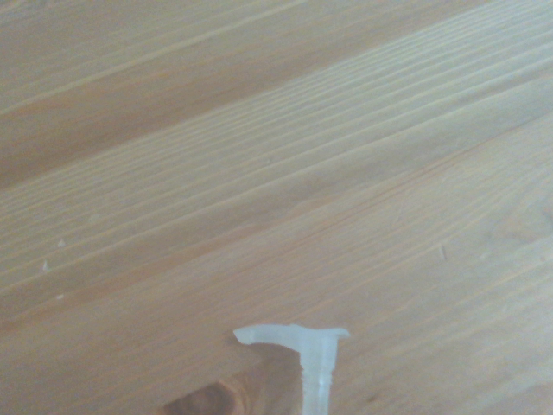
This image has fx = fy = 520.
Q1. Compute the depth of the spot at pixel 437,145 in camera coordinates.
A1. About 23.2 cm.

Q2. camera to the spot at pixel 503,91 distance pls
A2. About 24.0 cm.

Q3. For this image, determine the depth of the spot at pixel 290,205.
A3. About 22.5 cm.

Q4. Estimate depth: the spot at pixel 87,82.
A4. About 24.7 cm.

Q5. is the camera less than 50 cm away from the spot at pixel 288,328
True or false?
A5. True.

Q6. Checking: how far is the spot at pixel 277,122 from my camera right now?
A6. About 23.8 cm.

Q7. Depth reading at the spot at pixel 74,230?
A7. About 22.3 cm.

